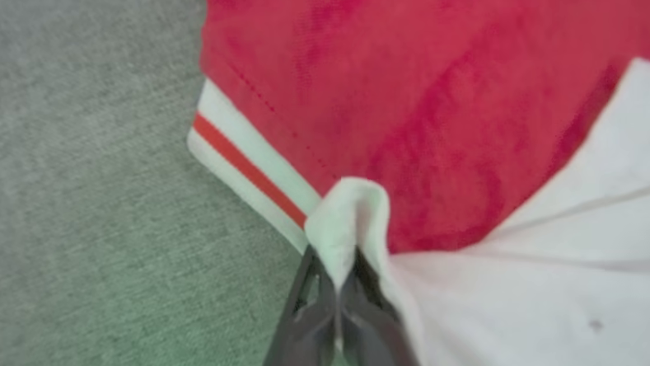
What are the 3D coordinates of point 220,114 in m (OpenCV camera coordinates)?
(-0.026, -0.017, 0.104)

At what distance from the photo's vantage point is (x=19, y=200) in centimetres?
10.8

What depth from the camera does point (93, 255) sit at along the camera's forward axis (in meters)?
0.106

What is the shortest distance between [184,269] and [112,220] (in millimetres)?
23

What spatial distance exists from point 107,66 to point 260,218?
5.5cm

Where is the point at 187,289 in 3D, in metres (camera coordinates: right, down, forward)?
(-0.035, 0.027, 0.104)

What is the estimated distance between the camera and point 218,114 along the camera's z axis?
0.342ft

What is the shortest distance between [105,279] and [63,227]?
18 millimetres

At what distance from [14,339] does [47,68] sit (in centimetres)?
7.3

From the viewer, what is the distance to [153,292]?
104mm

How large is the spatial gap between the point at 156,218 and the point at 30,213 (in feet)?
0.115

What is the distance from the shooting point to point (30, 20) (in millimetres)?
108

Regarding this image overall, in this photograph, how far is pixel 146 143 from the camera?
0.342 feet

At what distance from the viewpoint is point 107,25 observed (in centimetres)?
10.6

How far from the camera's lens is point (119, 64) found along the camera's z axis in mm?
105

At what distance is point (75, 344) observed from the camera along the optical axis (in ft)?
0.351

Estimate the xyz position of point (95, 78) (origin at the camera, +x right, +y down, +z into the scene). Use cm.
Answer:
(-5.9, -2.7, 10.6)

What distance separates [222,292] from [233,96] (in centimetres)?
5.0
